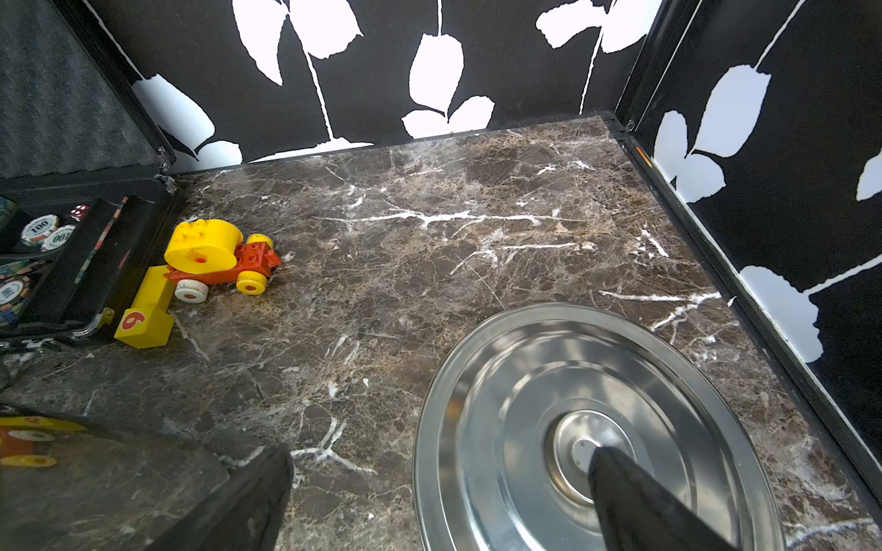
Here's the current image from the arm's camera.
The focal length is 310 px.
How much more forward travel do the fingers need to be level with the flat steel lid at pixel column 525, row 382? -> ~14.0 cm
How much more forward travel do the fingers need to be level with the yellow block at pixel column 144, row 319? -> ~18.7 cm
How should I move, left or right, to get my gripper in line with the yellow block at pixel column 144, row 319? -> left
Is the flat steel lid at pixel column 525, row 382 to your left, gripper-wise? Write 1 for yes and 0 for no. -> 0
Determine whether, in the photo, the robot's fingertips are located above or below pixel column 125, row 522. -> above
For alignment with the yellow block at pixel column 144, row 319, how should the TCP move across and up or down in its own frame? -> 28.5 cm to the left, 7.5 cm down
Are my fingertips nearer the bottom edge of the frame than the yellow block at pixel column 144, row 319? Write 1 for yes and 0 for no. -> 1
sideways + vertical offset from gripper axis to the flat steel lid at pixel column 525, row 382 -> 7.5 cm to the right, 10.2 cm down
